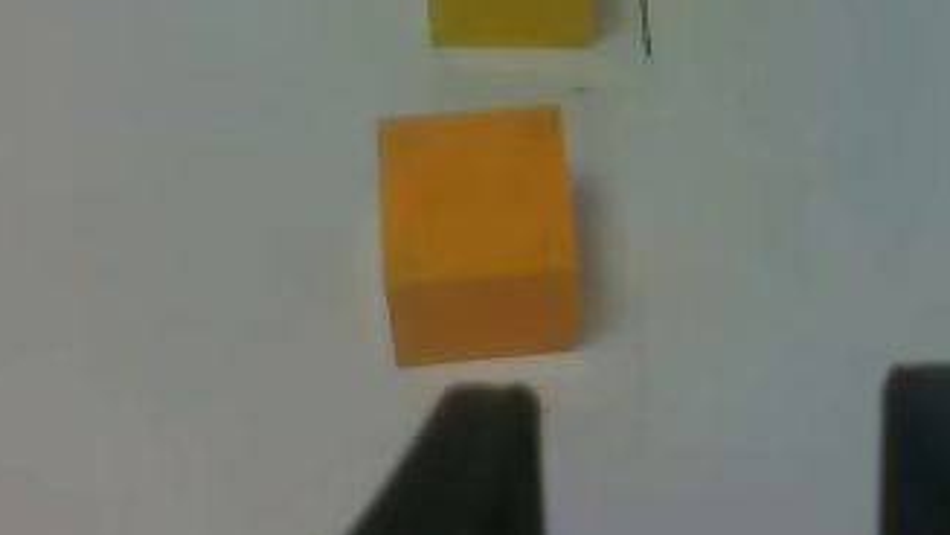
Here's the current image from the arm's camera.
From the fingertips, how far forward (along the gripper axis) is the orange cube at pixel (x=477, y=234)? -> 8.5 inches
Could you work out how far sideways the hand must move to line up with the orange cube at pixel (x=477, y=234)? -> 1.1 inches to the left
